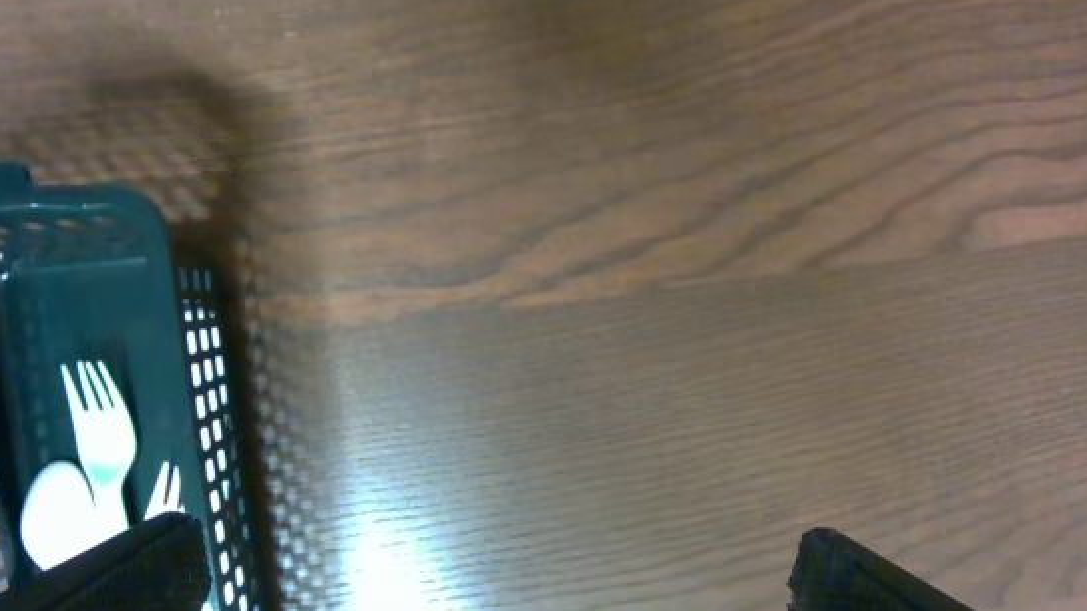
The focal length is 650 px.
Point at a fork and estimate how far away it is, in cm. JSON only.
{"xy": [98, 410], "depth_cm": 28.5}
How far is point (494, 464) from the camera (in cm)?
30.5
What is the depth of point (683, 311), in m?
0.303
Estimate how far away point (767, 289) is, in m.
0.304
